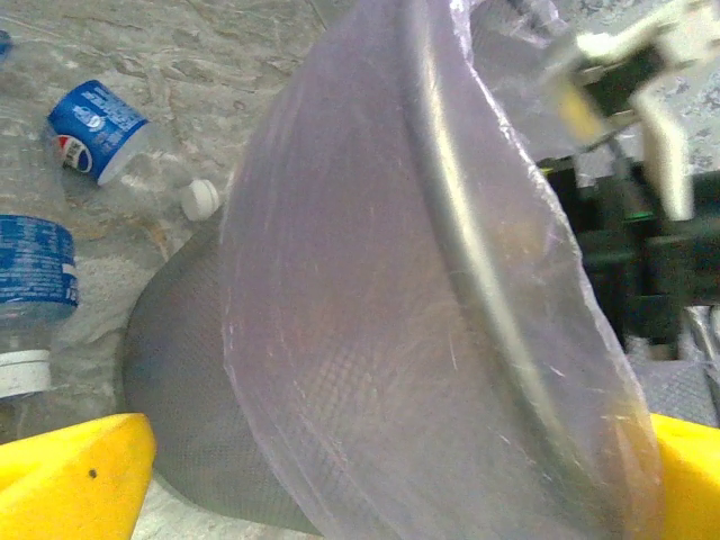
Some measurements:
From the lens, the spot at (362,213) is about ten centimetres away.
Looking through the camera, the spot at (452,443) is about nine centimetres away.
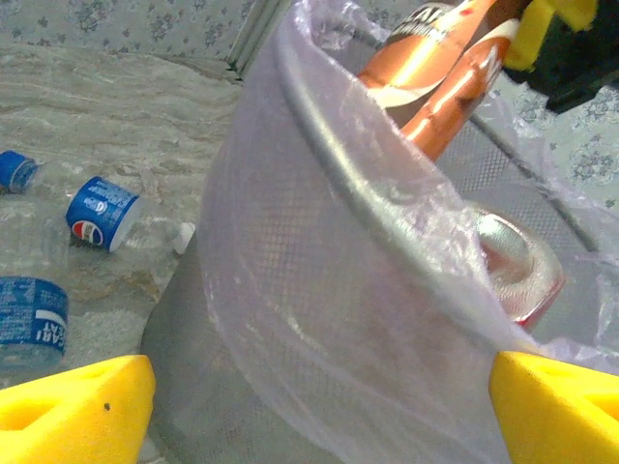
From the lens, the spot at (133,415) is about nine centimetres away.
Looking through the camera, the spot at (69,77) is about forty-seven centimetres away.
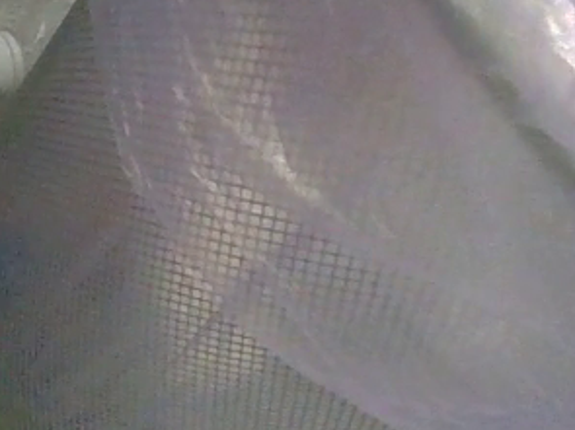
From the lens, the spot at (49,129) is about twenty-four centimetres away.
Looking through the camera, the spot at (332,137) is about sixteen centimetres away.
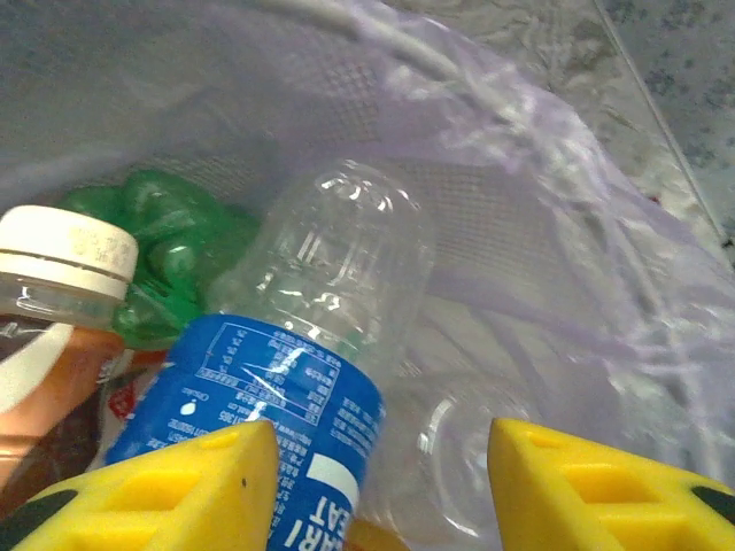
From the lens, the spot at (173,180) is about fourteen centimetres away.
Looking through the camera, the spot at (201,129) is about thirteen centimetres away.
